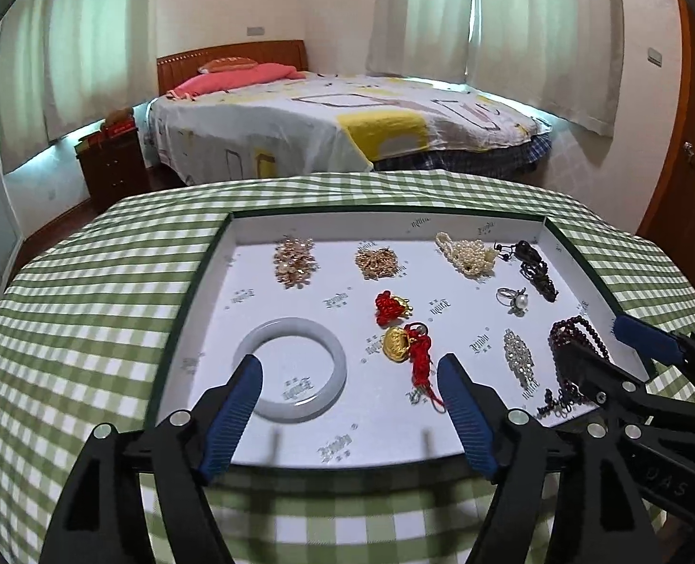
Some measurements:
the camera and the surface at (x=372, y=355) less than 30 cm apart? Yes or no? Yes
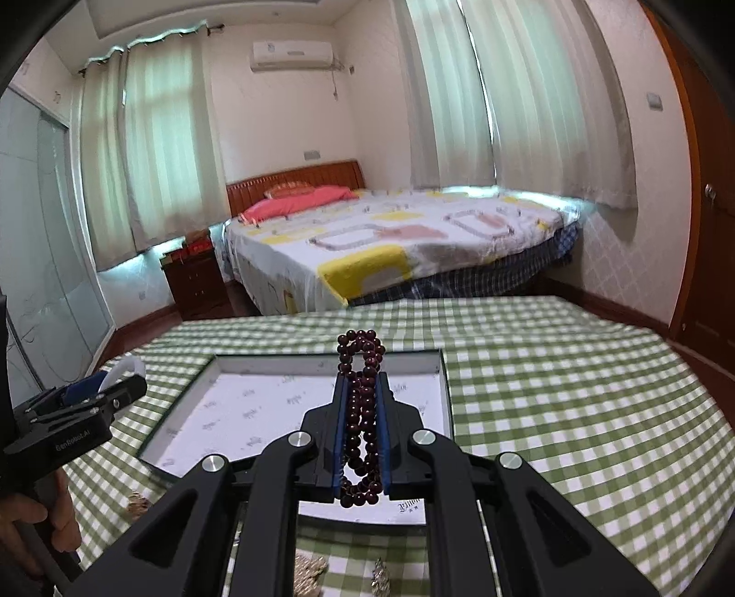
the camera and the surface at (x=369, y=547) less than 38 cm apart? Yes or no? Yes
